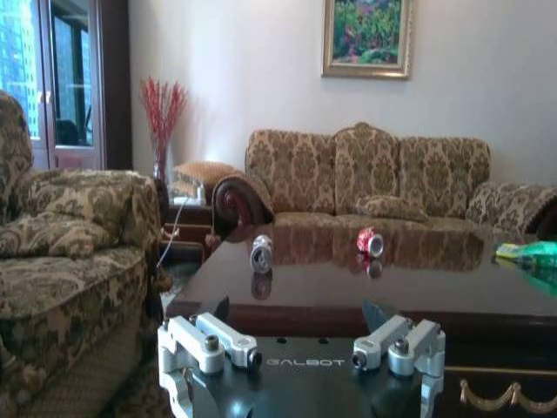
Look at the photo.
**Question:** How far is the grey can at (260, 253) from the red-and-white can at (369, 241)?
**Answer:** about 1.2 ft

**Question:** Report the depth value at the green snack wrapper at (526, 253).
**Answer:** about 2.9 ft

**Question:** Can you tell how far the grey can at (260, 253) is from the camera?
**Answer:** about 2.4 ft

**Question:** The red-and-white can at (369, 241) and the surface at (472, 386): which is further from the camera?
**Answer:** the red-and-white can at (369, 241)

